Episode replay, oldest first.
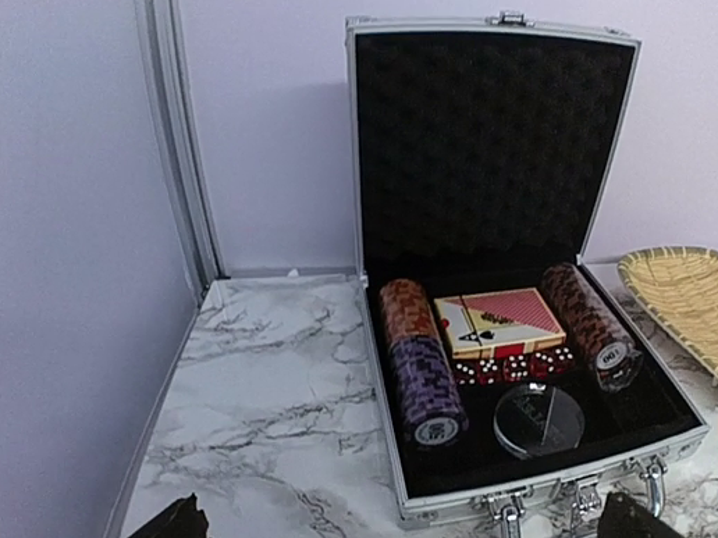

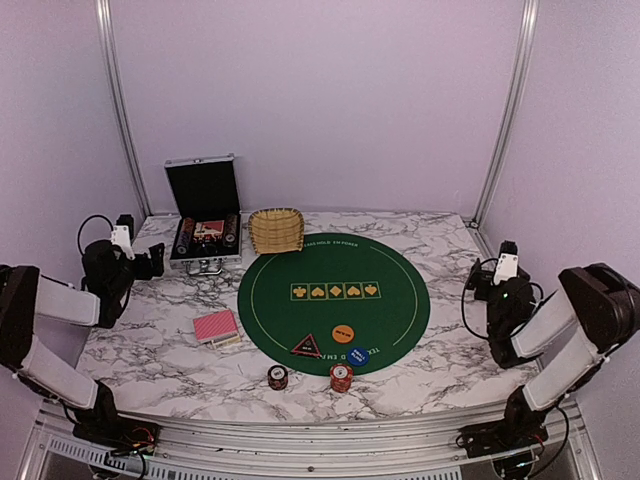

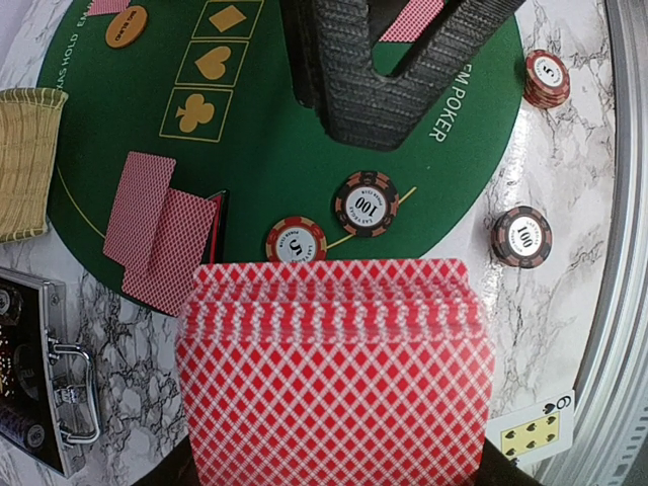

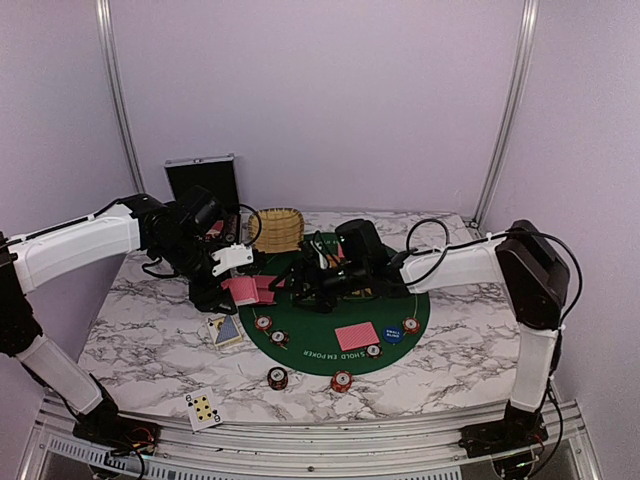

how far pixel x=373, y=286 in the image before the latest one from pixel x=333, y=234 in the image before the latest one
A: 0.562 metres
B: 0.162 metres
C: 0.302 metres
B
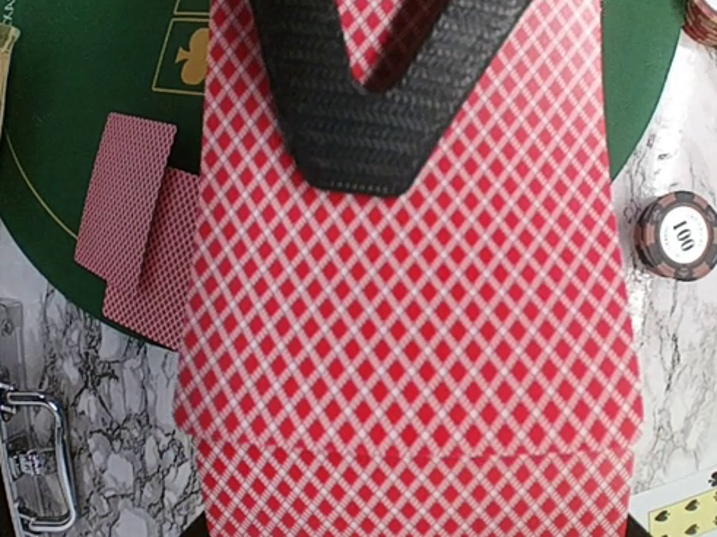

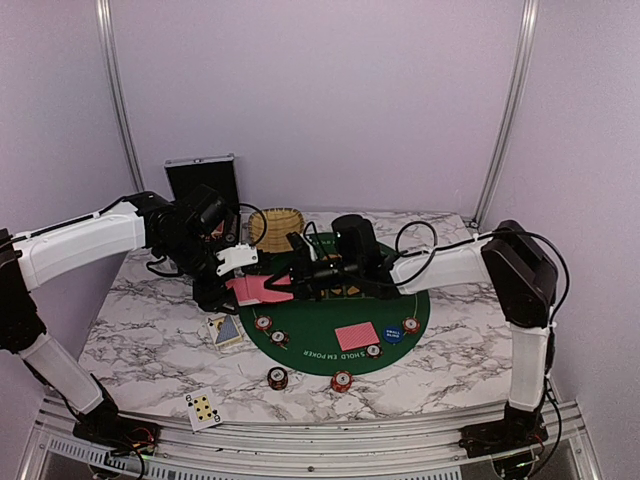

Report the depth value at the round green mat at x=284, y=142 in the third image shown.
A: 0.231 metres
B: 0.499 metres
A
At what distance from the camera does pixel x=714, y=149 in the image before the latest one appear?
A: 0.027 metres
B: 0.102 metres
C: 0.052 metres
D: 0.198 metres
D
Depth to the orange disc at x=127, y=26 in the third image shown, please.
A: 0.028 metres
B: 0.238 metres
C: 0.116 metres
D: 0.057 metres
B
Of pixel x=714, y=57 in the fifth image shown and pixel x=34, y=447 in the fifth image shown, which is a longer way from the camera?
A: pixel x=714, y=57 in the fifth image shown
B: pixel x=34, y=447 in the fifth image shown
B
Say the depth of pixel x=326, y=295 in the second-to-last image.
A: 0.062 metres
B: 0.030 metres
A
